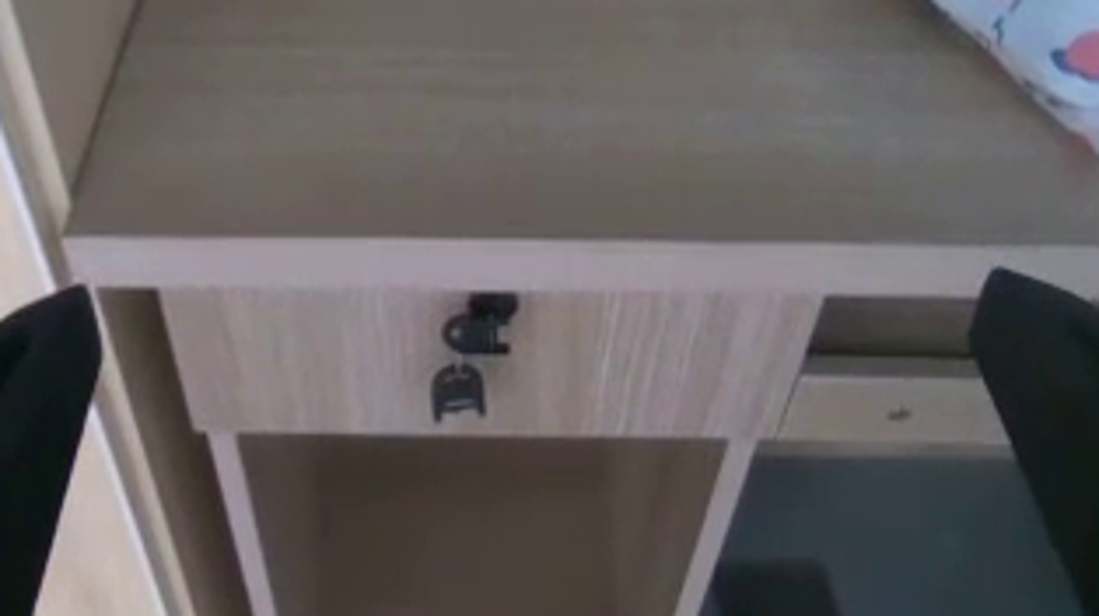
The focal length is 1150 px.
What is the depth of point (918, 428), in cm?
57.3
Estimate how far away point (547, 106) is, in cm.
51.7
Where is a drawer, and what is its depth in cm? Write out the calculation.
Location: (309, 362)
Opposite edges: (179, 360), (795, 367)
Size in pixels = sqrt((795 - 179)^2 + (367 - 360)^2) = 616 px
Physical size ≈ 28.9 cm
Distance from the camera = focal length * physical size / size in pixels = 1150 * 28.9 / 616 = 54.0 cm
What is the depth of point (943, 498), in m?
1.171
